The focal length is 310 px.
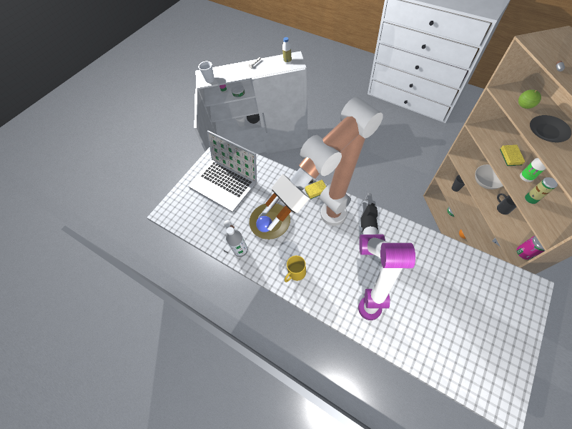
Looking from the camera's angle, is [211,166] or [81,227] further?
[81,227]

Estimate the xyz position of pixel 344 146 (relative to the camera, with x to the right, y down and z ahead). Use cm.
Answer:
(18.9, -22.1, 99.7)

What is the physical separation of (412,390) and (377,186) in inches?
52.11

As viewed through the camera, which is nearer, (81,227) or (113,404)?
(113,404)

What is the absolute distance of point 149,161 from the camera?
2.591m

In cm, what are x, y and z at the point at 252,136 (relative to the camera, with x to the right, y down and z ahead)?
(-26.9, -61.9, 243.6)

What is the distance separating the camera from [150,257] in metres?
2.161

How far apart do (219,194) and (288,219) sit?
1.274 ft

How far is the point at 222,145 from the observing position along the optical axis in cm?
155.8

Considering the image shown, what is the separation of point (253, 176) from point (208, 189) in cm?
24.7

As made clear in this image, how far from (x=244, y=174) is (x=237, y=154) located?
4.86 inches

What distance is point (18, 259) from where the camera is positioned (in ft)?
7.329

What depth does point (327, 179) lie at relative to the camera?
2.364 metres

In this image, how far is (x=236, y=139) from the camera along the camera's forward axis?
7.988 ft

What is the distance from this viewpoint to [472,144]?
177.6cm

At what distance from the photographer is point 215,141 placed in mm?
1565
